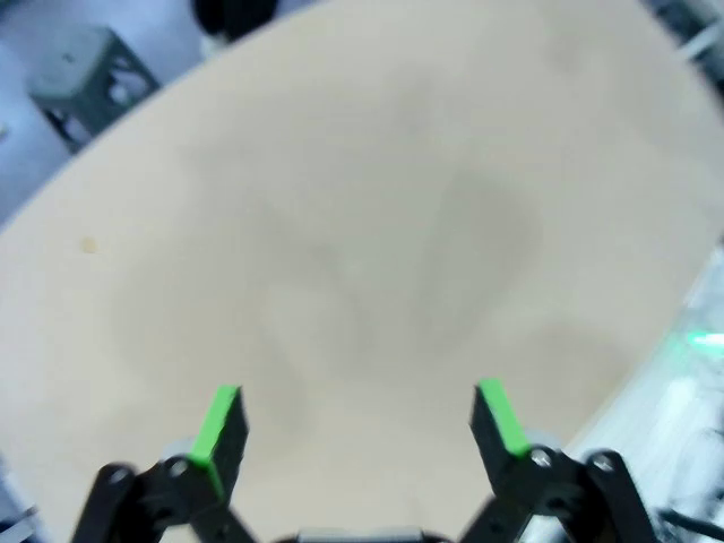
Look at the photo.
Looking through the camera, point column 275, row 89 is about 40.0 centimeters away.
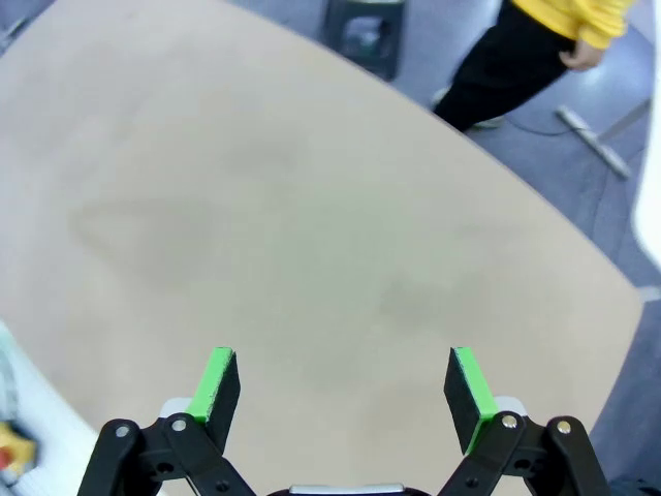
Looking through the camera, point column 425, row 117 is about 46.0 centimeters away.
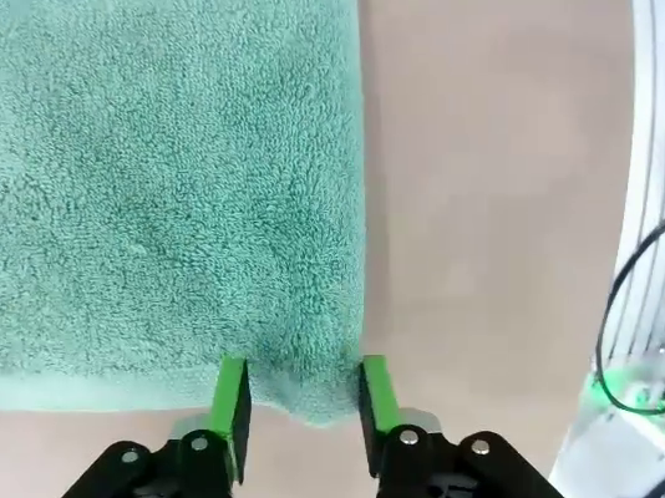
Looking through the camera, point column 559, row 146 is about 15.6 centimeters away.
